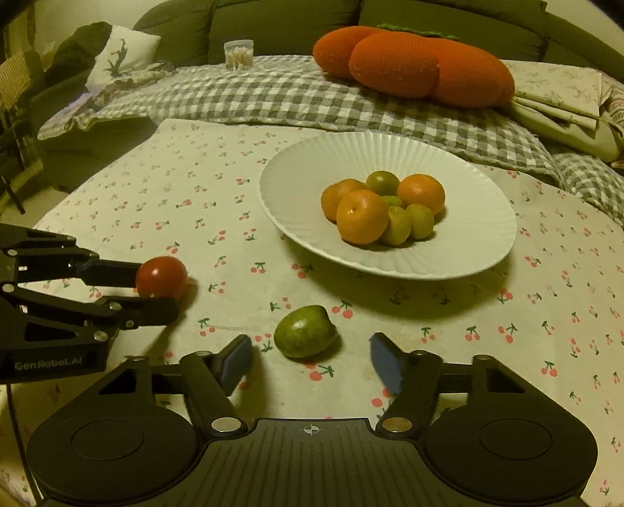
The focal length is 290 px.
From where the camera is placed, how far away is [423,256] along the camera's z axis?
18.2 cm

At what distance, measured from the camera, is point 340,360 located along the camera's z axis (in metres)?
0.159

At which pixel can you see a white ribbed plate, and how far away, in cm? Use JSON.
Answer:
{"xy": [304, 175], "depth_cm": 24.8}

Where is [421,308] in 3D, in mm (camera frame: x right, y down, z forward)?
(71, 25, 181)

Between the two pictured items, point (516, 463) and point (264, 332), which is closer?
point (516, 463)

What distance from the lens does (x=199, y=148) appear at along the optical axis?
0.371 metres

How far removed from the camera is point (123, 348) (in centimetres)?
15.9

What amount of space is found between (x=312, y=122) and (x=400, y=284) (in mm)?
294

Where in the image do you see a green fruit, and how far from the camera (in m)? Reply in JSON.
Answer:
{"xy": [305, 331], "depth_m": 0.148}

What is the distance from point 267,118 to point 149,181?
0.200m

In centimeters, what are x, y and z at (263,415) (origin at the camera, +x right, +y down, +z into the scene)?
(-2.6, 7.5, 13.5)

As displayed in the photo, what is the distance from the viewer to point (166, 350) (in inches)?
6.28

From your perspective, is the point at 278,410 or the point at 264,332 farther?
the point at 264,332

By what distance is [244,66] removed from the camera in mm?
544

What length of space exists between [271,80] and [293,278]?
1.290 feet

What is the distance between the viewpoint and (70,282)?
0.197 meters

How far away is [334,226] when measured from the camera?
0.212 metres

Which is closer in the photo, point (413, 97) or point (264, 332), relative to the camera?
point (264, 332)

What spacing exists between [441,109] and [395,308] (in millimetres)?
346
